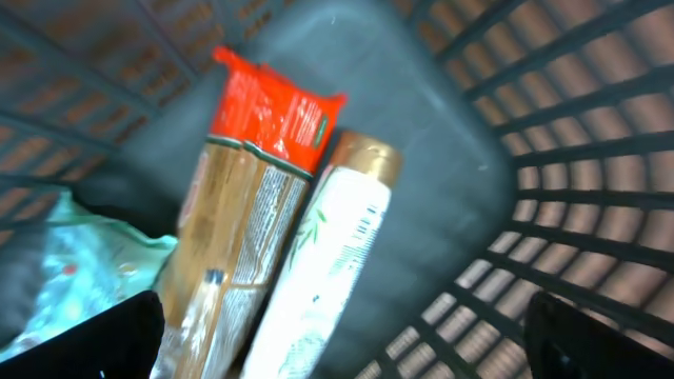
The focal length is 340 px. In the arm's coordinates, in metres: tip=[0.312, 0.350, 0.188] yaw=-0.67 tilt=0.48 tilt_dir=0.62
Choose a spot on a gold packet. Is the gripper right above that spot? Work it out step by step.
Gold packet: at (253, 200)
Spot straight below the gripper: (308, 245)
Error right in the image ~ -0.035 m
Error up in the image ~ 0.027 m
Image right, in the arm's axes = (cos(yaw), sin(yaw)) = (cos(-0.67), sin(-0.67)) = (0.784, -0.621)
Image up, in the arm's axes = (-sin(yaw), cos(yaw)) = (0.621, 0.784)
Move = error right * image right + error up * image up = -0.035 * (0.784, -0.621) + 0.027 * (0.621, 0.784) = (-0.011, 0.043) m
Target = tip + move = (0.312, 0.350) + (-0.011, 0.043) = (0.301, 0.393) m
Length of the move = sqrt((-0.011)**2 + 0.043**2) = 0.044 m
Lined up (within 0.02 m)? 0.044 >= 0.02, so no
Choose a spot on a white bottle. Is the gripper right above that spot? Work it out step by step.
White bottle: at (332, 253)
Spot straight below the gripper: (308, 245)
Error right in the image ~ 0.014 m
Error up in the image ~ -0.004 m
Image right, in the arm's axes = (cos(yaw), sin(yaw)) = (cos(-0.67), sin(-0.67)) = (0.784, -0.621)
Image up, in the arm's axes = (-sin(yaw), cos(yaw)) = (0.621, 0.784)
Move = error right * image right + error up * image up = 0.014 * (0.784, -0.621) + (-0.004) * (0.621, 0.784) = (0.008, -0.012) m
Target = tip + move = (0.312, 0.350) + (0.008, -0.012) = (0.320, 0.338) m
Length of the move = sqrt(0.008**2 + (-0.012)**2) = 0.014 m
Lined up (within 0.02 m)? 0.014 < 0.02, so yes
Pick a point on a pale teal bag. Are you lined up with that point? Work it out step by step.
Pale teal bag: at (73, 262)
Spot straight below the gripper: (308, 245)
Error right in the image ~ -0.145 m
Error up in the image ~ -0.012 m
Image right, in the arm's axes = (cos(yaw), sin(yaw)) = (cos(-0.67), sin(-0.67)) = (0.784, -0.621)
Image up, in the arm's axes = (-sin(yaw), cos(yaw)) = (0.621, 0.784)
Move = error right * image right + error up * image up = -0.145 * (0.784, -0.621) + (-0.012) * (0.621, 0.784) = (-0.121, 0.081) m
Target = tip + move = (0.312, 0.350) + (-0.121, 0.081) = (0.191, 0.431) m
Length of the move = sqrt((-0.121)**2 + 0.081**2) = 0.146 m
Lined up (within 0.02 m)? 0.146 >= 0.02, so no
